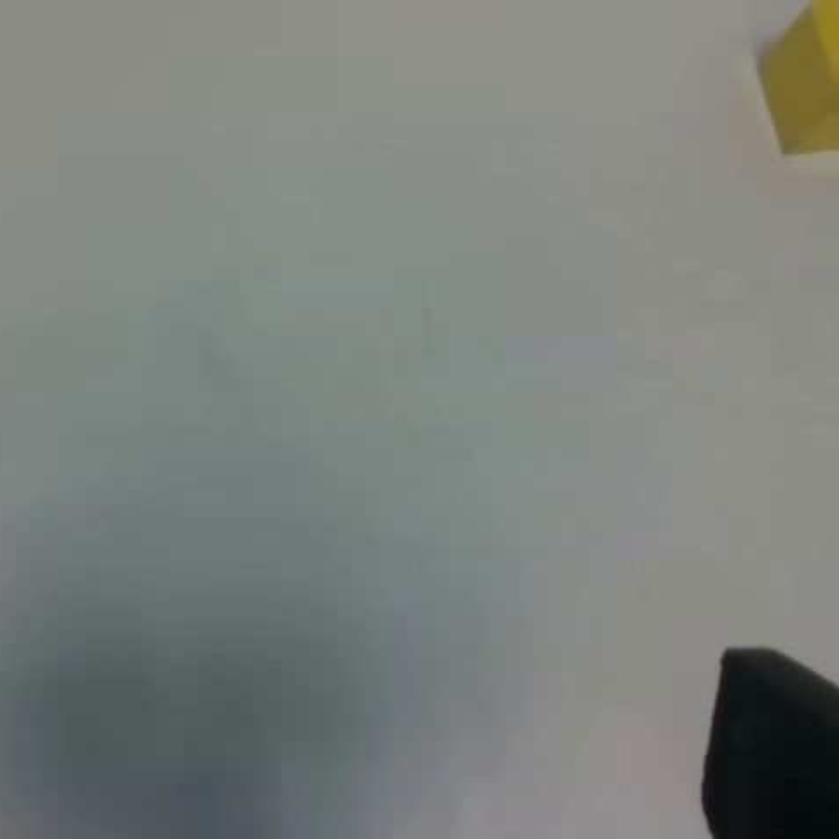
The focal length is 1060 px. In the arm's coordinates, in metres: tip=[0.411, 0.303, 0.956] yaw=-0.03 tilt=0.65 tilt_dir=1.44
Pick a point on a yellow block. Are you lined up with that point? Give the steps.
Yellow block: pixel (799, 70)
Where the gripper would land if it went straight down: (248, 687)
Error right in the picture ≈ 0.198 m
Error up in the picture ≈ 0.217 m
Picture right, in the arm's axes = (cos(yaw), sin(yaw)) = (cos(-0.03), sin(-0.03)) = (1.000, -0.030)
Picture up, in the arm's axes = (-sin(yaw), cos(yaw)) = (0.030, 1.000)
Move = error right * picture right + error up * picture up = 0.198 * (1.000, -0.030) + 0.217 * (0.030, 1.000) = (0.205, 0.211) m
Goal = tip + move = (0.411, 0.303) + (0.205, 0.211) = (0.616, 0.514) m
Length of the move = sqrt(0.205^2 + 0.211^2) = 0.294 m
Lined up (within 0.02 m)? 0.294 >= 0.02, so no
